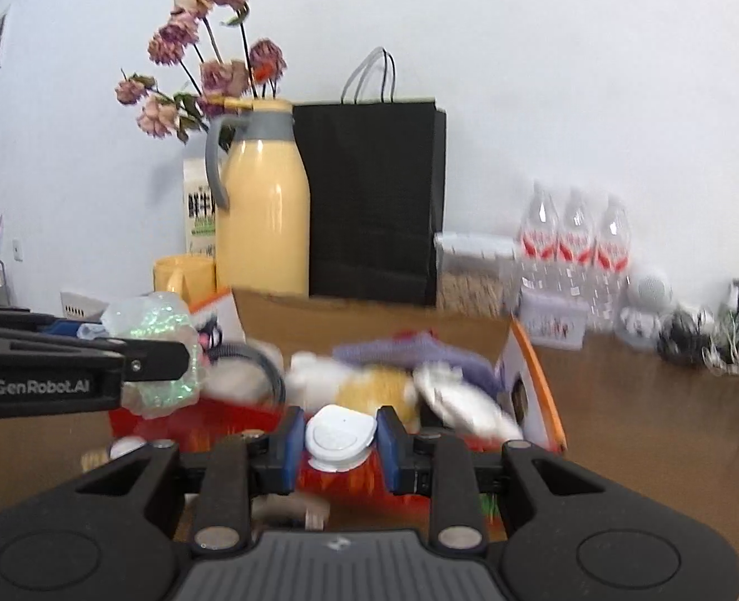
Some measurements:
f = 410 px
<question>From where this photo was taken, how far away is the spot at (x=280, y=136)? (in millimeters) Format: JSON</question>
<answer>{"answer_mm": 533}</answer>
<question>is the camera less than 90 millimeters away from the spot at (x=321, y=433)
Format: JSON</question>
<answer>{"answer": false}</answer>
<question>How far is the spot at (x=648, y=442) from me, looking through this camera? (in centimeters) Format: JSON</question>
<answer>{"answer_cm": 32.4}</answer>
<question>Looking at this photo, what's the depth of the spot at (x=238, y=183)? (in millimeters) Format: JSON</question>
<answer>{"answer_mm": 519}</answer>
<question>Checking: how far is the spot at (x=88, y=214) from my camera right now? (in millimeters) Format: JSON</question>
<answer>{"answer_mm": 1007}</answer>
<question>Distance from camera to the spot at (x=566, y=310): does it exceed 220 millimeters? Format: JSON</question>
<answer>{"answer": true}</answer>
